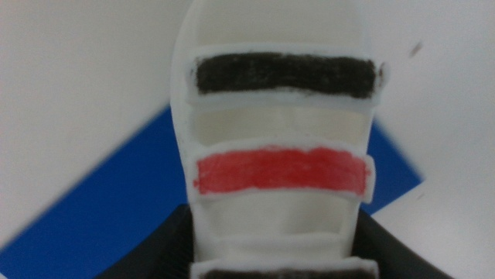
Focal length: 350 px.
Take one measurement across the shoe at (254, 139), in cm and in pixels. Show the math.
True size ≈ 8.5 cm
Edges: (177, 139), (368, 139)
Size in pixels = 368 − 177 = 191 px
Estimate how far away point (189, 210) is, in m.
0.112
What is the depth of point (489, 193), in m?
0.157
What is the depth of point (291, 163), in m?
0.079
